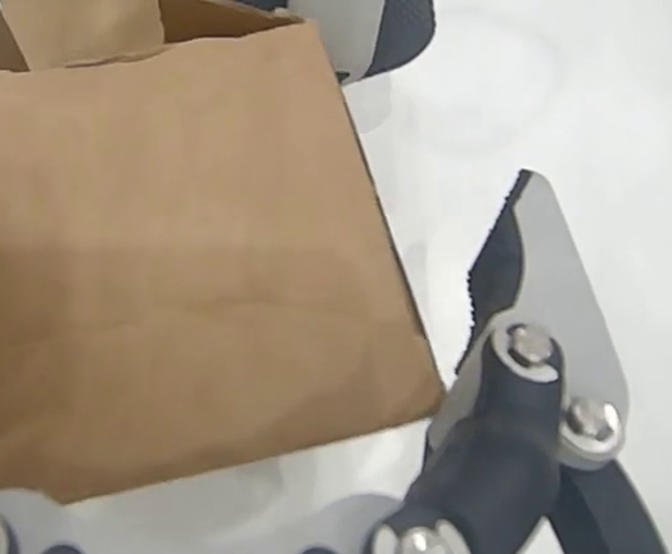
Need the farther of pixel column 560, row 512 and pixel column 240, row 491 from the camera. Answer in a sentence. Pixel column 240, row 491 is the farther one.
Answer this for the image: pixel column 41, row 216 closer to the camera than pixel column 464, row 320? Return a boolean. true
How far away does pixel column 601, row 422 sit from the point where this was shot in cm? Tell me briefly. About 9.4 centimeters.
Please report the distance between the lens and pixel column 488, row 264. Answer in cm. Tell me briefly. 11.7 centimeters, roughly.
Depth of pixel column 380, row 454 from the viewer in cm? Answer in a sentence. It's 18.7 centimeters away.
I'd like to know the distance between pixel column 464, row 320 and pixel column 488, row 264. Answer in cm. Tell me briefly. Roughly 8.6 centimeters.
